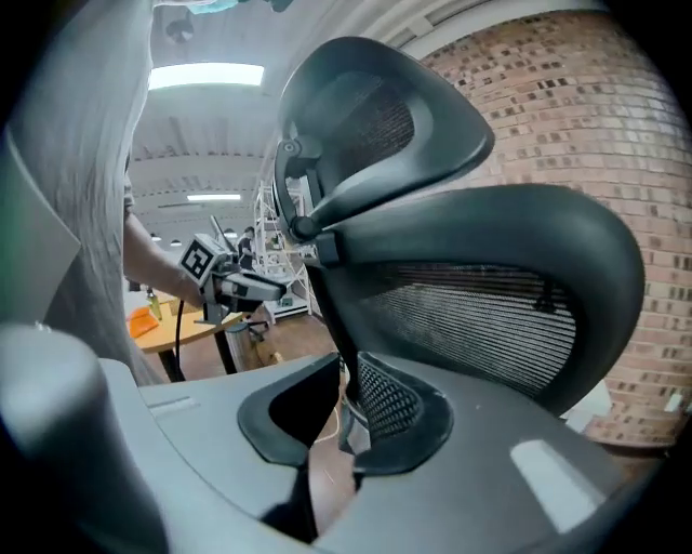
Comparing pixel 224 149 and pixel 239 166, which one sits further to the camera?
pixel 239 166

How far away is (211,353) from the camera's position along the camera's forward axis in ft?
4.310

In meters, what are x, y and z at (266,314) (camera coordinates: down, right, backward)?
(0.623, -1.248, -2.333)

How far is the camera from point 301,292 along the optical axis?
2552 millimetres

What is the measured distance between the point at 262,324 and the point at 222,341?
4.282 ft

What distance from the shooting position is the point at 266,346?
152.7cm

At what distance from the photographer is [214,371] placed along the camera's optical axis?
3.453ft

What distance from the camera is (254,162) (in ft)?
8.277

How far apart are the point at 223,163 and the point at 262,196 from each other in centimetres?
161.5

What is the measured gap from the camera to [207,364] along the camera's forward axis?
1132mm

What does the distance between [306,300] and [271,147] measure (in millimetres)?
2308

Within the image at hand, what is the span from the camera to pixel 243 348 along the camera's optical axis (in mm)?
1372

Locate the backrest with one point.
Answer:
(487,293)

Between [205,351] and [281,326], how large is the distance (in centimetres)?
96.0

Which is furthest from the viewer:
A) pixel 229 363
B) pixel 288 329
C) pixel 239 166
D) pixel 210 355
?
pixel 239 166

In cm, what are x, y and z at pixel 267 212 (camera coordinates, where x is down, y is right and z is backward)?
(-80.2, -104.4, -194.2)

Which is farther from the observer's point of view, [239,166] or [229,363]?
[239,166]

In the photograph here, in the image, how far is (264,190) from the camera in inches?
72.08
